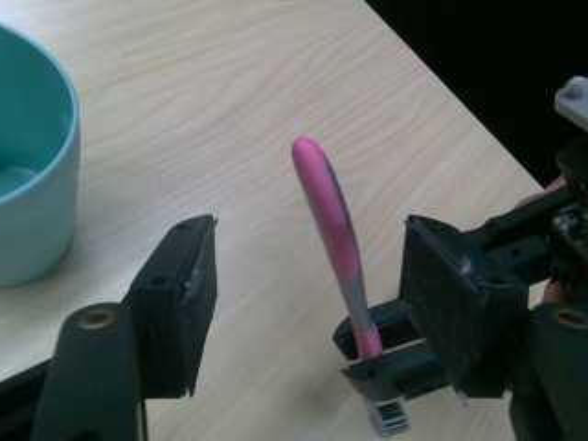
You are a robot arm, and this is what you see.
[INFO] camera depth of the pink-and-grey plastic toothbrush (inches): 4
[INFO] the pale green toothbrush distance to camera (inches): no pale green toothbrush in view
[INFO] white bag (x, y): not in this picture
